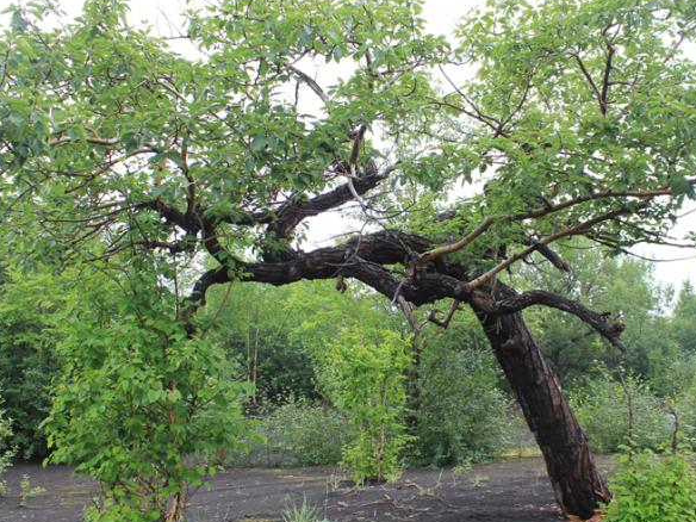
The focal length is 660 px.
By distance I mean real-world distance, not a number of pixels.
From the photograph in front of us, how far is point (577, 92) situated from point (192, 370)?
3.25 metres

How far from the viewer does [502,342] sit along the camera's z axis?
482 cm

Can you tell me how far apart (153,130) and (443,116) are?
288 cm

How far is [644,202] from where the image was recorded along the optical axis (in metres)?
3.59

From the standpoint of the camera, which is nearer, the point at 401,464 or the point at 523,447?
the point at 401,464

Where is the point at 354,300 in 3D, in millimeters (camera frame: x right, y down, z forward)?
(106, 619, 10229)

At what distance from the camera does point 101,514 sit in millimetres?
3687

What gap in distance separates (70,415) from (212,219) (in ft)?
4.50

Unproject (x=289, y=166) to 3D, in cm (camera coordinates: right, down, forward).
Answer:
(-30, -48, 337)

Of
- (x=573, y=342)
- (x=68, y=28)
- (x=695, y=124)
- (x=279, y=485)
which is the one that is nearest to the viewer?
(x=695, y=124)

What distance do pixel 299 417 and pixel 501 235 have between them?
7.91m

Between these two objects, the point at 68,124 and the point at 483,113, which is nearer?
the point at 68,124

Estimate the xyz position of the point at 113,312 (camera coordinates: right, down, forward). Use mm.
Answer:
(-1321, 294, 3799)

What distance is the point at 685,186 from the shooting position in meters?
2.87

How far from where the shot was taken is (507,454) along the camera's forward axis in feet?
36.0

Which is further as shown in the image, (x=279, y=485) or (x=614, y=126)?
(x=279, y=485)

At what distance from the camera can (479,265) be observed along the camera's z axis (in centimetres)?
491

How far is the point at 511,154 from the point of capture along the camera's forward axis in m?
3.41

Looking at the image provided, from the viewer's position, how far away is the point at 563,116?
14.9ft

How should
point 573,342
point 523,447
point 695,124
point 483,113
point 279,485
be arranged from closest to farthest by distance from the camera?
1. point 695,124
2. point 483,113
3. point 279,485
4. point 523,447
5. point 573,342

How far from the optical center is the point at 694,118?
295 cm

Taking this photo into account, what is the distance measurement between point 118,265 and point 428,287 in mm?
2033

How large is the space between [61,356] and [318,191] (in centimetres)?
184
